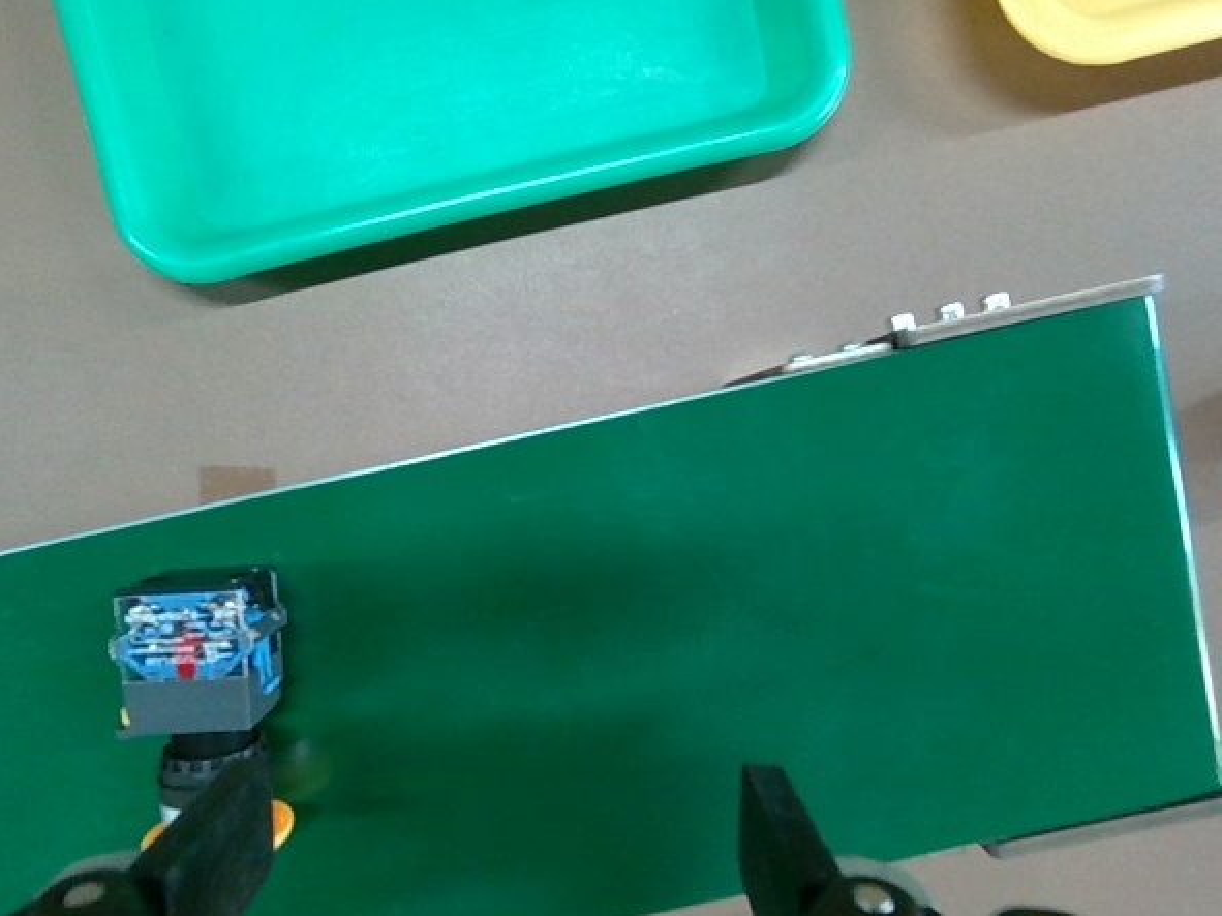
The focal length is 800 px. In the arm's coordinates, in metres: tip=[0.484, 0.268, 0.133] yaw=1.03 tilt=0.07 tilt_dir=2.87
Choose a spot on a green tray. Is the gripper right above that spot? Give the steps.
Green tray: at (296, 127)
Spot straight below the gripper: (531, 687)
Offset right in the image ≈ -0.086 m
Offset up in the image ≈ 0.188 m
Image right, in the arm's axes = (cos(yaw), sin(yaw)) = (cos(1.03), sin(1.03)) = (0.515, 0.857)
Image up, in the arm's axes = (-sin(yaw), cos(yaw)) = (-0.857, 0.515)
Move = offset right × image right + offset up × image up = -0.086 × (0.515, 0.857) + 0.188 × (-0.857, 0.515) = (-0.205, 0.023) m
Target = tip + move = (0.484, 0.268) + (-0.205, 0.023) = (0.279, 0.291) m
Length of the move = √((-0.205)² + 0.023²) = 0.206 m
Lined up (within 0.02 m)? 0.206 ≥ 0.02, so no
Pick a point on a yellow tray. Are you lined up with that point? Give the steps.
Yellow tray: at (1094, 29)
Spot straight below the gripper: (531, 687)
Offset right in the image ≈ 0.183 m
Offset up in the image ≈ 0.203 m
Image right, in the arm's axes = (cos(yaw), sin(yaw)) = (cos(1.03), sin(1.03)) = (0.515, 0.857)
Image up, in the arm's axes = (-sin(yaw), cos(yaw)) = (-0.857, 0.515)
Move = offset right × image right + offset up × image up = 0.183 × (0.515, 0.857) + 0.203 × (-0.857, 0.515) = (-0.080, 0.261) m
Target = tip + move = (0.484, 0.268) + (-0.080, 0.261) = (0.404, 0.529) m
Length of the move = √((-0.080)² + 0.261²) = 0.273 m
Lined up (within 0.02 m)? 0.273 ≥ 0.02, so no
